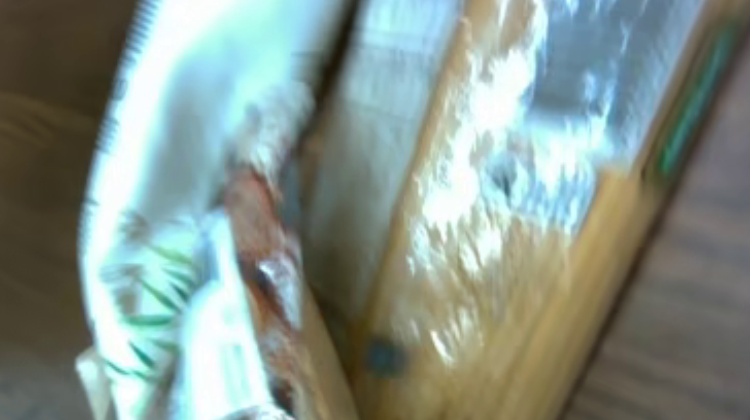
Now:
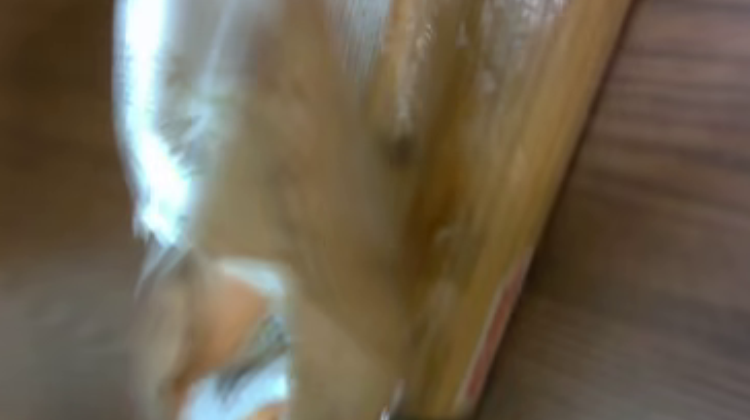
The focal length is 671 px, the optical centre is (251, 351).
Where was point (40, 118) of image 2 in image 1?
[47, 234]
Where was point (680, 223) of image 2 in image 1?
out of view
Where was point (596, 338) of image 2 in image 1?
out of view
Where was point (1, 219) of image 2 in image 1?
out of view
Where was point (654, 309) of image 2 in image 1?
out of view
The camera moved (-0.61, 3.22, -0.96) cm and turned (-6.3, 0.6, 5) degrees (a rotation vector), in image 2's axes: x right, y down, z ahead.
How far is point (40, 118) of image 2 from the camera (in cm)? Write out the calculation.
Same point in image 1: (47, 234)
Lens distortion: small
Without the rotation = (47, 234) rotated by (6.3, -0.6, -5) degrees = (21, 175)
Parallax in y = 175 − 118 = 57 px
Pixels from centre = 175 − 351 = -176 px
Depth = (focal length × move down − pixels from centre × move ahead) / parallax = (671 × 3.22 − (-176) × (-0.96)) / 57 = (2160.62 − 168.96) / 57 = 1991.66 / 57 = 34.9 cm
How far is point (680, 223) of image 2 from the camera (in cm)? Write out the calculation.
Same point in image 1: out of view, so can't triangulate
Depth by eye ≈ 16.5 cm
